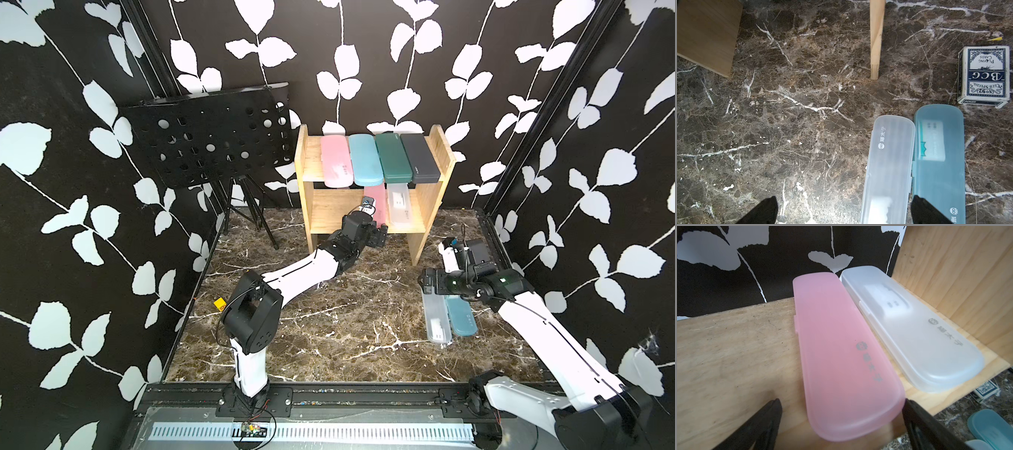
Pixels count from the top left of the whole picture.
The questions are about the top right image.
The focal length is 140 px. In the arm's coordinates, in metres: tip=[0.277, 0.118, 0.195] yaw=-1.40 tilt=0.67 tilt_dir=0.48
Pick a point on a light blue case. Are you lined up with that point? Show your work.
Light blue case: at (940, 155)
Where the gripper would land if lowered vertically: (865, 168)
Offset right in the picture ≈ 0.128 m
Offset up in the picture ≈ 0.027 m
Picture right, in the arm's axes = (cos(yaw), sin(yaw)) = (cos(-1.40), sin(-1.40)) = (0.170, -0.985)
Picture up, in the arm's axes = (-sin(yaw), cos(yaw)) = (0.985, 0.170)
Move = offset right × picture right + offset up × picture up = 0.128 × (0.170, -0.985) + 0.027 × (0.985, 0.170) = (0.048, -0.121) m
New position = tip + move = (0.277, 0.118) + (0.048, -0.121) = (0.325, -0.003) m
Distance to move = √(0.048² + (-0.121)²) = 0.130 m
Lined up (within 0.02 m)? 0.130 ≥ 0.02, so no
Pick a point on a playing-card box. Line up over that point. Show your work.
Playing-card box: at (983, 76)
Where the gripper would land if lowered vertically: (865, 168)
Offset right in the picture ≈ 0.203 m
Offset up in the picture ≈ 0.149 m
Picture right, in the arm's axes = (cos(yaw), sin(yaw)) = (cos(-1.40), sin(-1.40)) = (0.170, -0.985)
Picture up, in the arm's axes = (-sin(yaw), cos(yaw)) = (0.985, 0.170)
Move = offset right × picture right + offset up × picture up = 0.203 × (0.170, -0.985) + 0.149 × (0.985, 0.170) = (0.181, -0.175) m
New position = tip + move = (0.277, 0.118) + (0.181, -0.175) = (0.458, -0.057) m
Distance to move = √(0.181² + (-0.175)²) = 0.252 m
Lined up before moving (within 0.02 m)? 0.252 ≥ 0.02, so no
